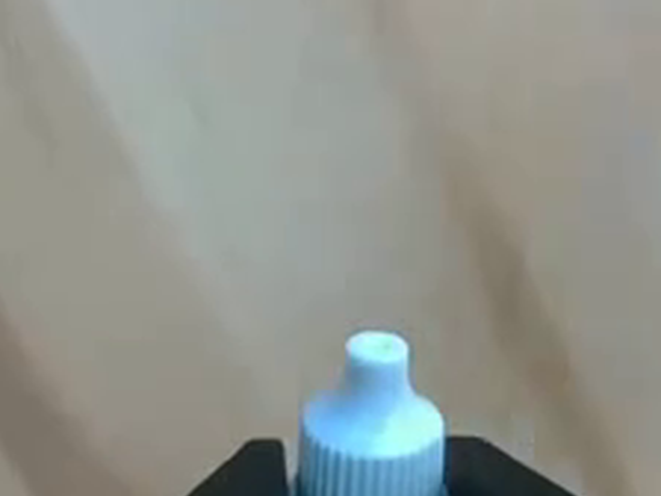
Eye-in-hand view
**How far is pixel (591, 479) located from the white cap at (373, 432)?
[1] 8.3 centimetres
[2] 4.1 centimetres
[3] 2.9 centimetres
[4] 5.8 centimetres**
4

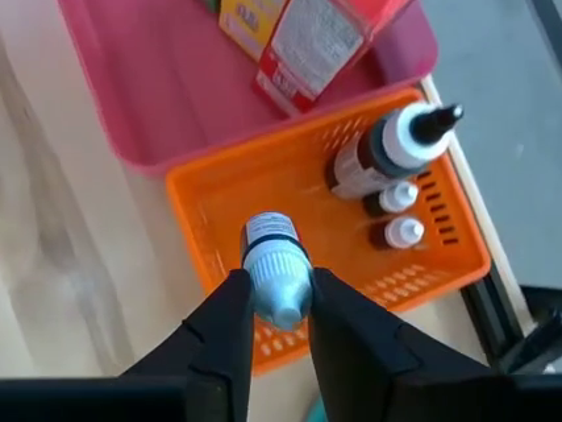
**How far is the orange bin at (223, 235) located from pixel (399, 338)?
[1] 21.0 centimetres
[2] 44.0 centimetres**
1

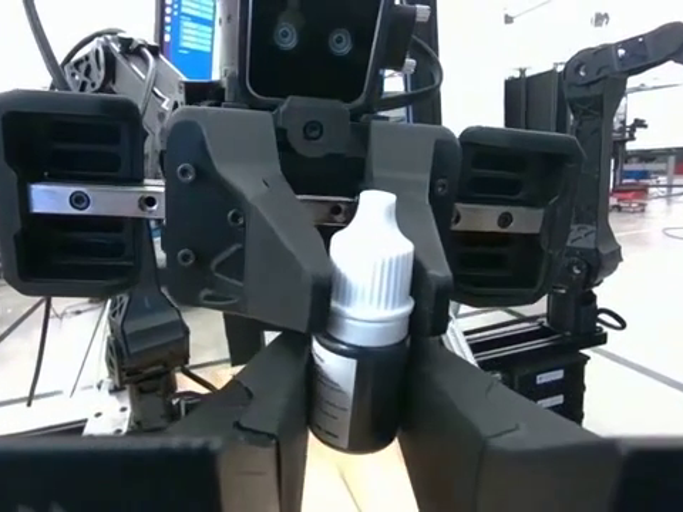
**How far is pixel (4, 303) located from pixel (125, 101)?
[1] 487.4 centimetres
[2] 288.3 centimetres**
1

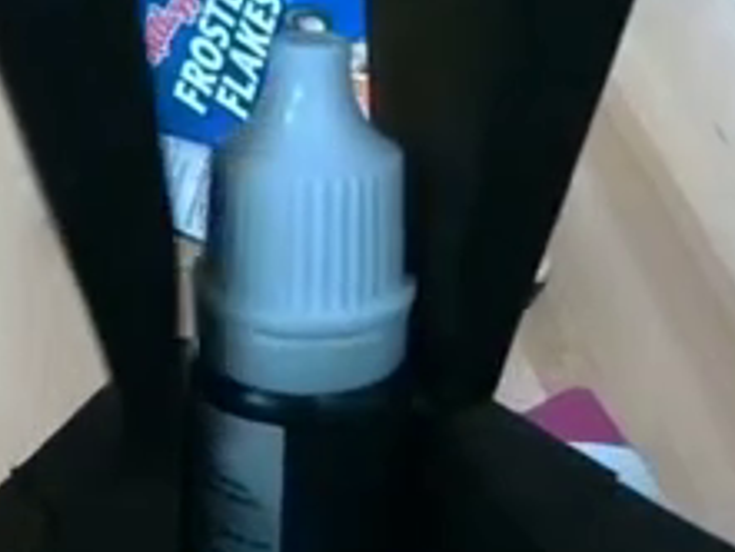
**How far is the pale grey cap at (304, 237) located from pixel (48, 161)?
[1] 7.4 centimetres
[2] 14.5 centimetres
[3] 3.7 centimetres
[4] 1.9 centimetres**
4

